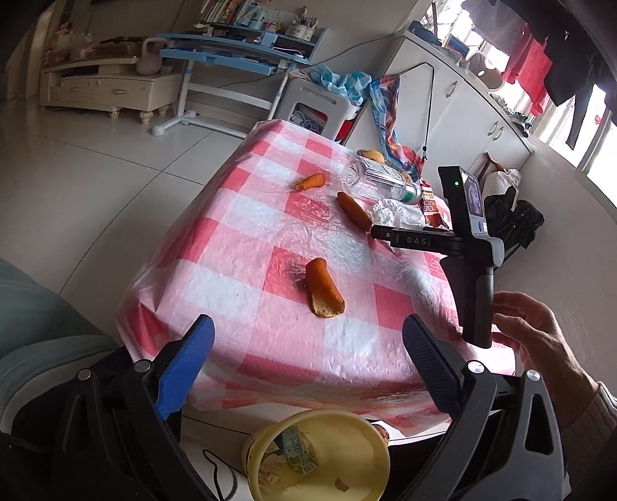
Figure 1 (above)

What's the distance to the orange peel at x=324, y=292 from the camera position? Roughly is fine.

Roughly 19 centimeters.

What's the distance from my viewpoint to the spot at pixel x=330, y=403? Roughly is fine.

Roughly 24 centimeters.

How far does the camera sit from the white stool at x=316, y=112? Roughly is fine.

Roughly 110 centimeters.

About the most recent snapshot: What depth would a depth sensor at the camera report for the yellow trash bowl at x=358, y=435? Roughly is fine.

Roughly 30 centimeters.

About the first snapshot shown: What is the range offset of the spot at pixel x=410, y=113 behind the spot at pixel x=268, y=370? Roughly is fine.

Roughly 90 centimeters.

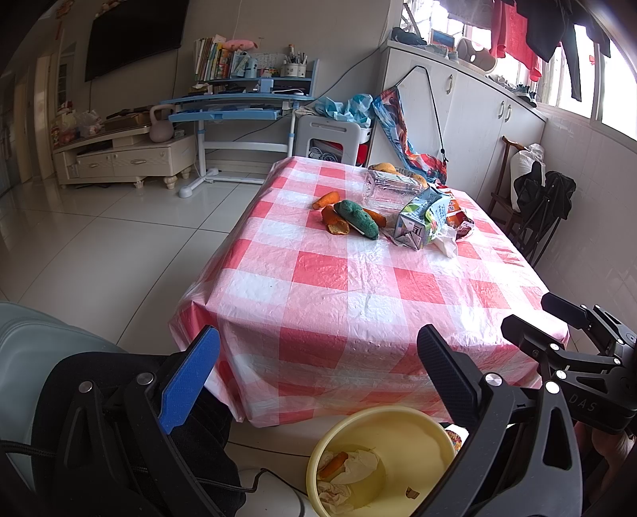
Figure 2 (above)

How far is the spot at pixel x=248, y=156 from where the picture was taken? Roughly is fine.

Roughly 148 centimeters.

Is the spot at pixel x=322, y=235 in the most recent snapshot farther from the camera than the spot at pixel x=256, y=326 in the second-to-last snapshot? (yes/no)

Yes.

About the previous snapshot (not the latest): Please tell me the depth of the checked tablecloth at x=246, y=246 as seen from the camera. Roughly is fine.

Roughly 21 centimeters.

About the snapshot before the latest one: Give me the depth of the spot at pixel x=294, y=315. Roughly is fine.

Roughly 18 centimeters.

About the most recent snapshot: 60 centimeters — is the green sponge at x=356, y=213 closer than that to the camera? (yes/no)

Yes.

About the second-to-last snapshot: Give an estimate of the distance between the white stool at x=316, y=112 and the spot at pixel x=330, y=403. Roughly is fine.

Roughly 125 centimeters.

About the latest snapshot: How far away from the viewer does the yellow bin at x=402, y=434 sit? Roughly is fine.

Roughly 32 centimeters.

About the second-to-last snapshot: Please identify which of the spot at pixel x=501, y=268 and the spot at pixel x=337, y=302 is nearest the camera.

The spot at pixel x=337, y=302.

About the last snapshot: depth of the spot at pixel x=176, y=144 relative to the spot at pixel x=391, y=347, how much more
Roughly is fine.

Roughly 97 centimeters.

